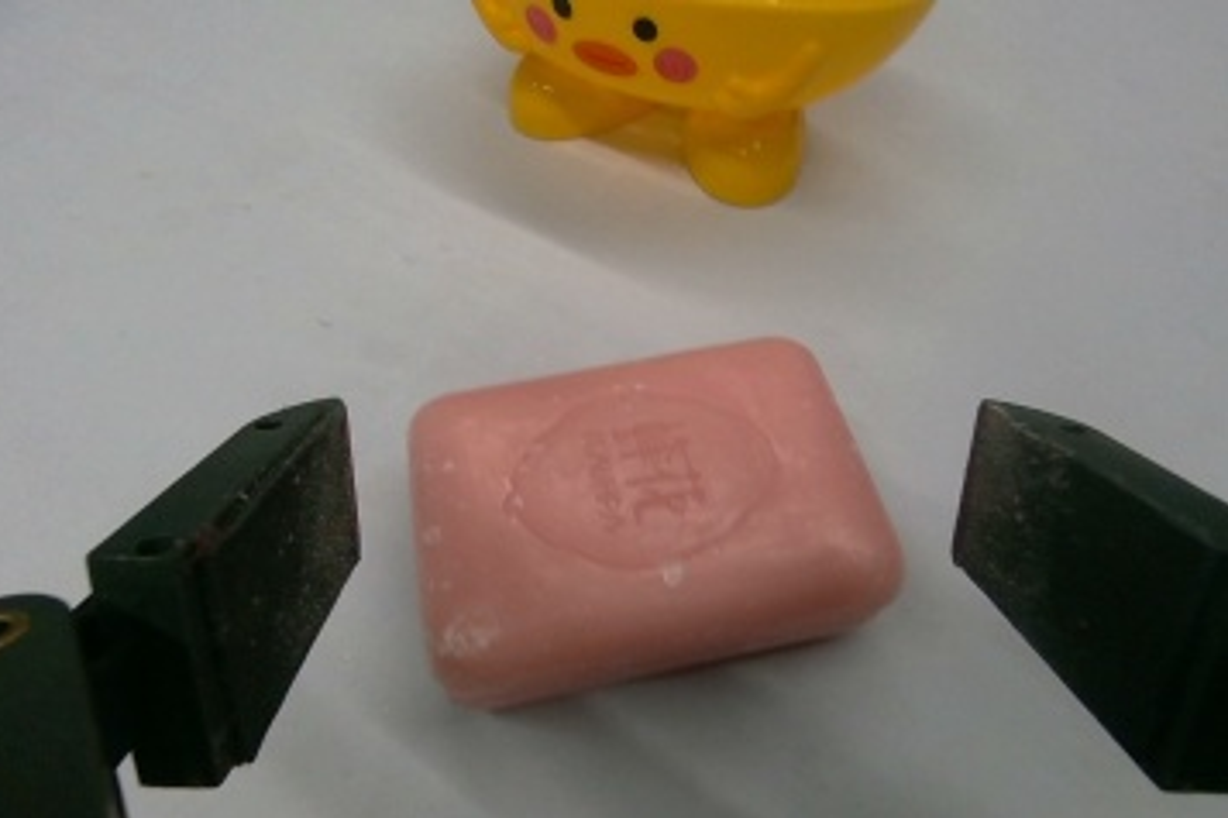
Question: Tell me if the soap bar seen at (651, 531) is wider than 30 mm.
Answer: yes

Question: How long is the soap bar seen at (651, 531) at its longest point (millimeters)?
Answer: 74

